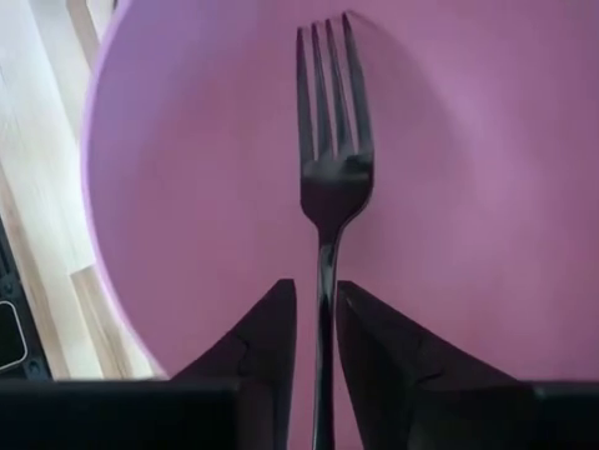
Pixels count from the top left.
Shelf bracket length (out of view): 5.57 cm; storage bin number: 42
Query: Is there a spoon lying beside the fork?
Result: No, there isn't
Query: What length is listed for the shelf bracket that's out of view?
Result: 5.57 cm
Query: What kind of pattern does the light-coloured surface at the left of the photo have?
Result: Wood grain in planks
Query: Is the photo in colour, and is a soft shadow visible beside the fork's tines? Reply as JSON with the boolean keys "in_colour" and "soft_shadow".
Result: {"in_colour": true, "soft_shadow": true}
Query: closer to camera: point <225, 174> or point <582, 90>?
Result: point <582, 90>
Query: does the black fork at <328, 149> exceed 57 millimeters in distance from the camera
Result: yes
